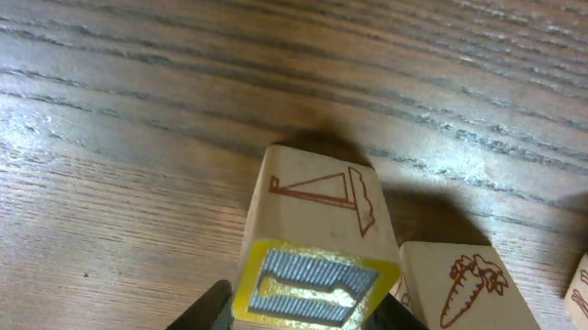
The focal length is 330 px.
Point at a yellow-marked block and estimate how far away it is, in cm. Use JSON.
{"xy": [321, 269], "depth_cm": 6.7}
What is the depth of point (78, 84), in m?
0.074
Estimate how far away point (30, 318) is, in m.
0.135
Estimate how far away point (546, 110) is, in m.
0.075
